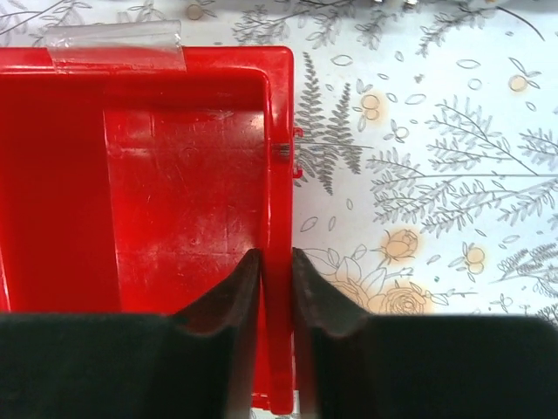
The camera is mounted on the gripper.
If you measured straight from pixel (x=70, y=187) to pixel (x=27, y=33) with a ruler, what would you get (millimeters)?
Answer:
94
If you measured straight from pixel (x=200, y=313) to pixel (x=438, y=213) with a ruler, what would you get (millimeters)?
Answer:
163
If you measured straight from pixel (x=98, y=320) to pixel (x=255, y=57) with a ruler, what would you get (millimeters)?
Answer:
102
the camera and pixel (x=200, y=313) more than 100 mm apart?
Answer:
No
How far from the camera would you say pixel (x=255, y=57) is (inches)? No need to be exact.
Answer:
4
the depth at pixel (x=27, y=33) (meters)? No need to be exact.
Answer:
0.19
